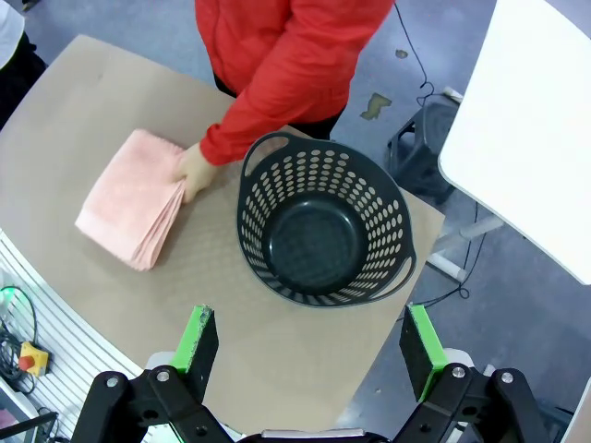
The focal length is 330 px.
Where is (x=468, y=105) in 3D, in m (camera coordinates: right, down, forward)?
(0.452, -0.321, 0.759)

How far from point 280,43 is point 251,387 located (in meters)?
0.607

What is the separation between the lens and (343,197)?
62.7 centimetres

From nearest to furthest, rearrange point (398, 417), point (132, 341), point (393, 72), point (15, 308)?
point (132, 341), point (15, 308), point (398, 417), point (393, 72)

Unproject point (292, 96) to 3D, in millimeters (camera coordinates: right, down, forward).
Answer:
(-7, -201, 486)

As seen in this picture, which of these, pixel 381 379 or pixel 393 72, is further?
pixel 393 72

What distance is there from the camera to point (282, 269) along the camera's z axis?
2.105 ft

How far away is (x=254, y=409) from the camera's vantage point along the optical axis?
58.1 cm

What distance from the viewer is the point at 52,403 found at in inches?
26.48

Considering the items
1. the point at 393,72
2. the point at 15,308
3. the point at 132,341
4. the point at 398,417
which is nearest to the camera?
the point at 132,341

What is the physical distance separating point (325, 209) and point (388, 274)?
0.736ft

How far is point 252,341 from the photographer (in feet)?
2.008

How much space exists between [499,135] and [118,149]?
950 mm

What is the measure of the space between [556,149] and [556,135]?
51mm

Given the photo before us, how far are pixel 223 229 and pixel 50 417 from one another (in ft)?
2.299

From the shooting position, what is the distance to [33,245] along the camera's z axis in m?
0.635

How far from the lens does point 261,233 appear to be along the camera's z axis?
2.024ft

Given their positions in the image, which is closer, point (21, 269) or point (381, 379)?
point (21, 269)

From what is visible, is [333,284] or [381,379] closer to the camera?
[333,284]

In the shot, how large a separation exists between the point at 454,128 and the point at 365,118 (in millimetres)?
1052

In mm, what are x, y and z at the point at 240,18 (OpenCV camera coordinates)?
(-94, -349, 478)

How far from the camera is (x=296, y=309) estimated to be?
0.630 metres

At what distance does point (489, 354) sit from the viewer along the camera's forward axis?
1.493 meters
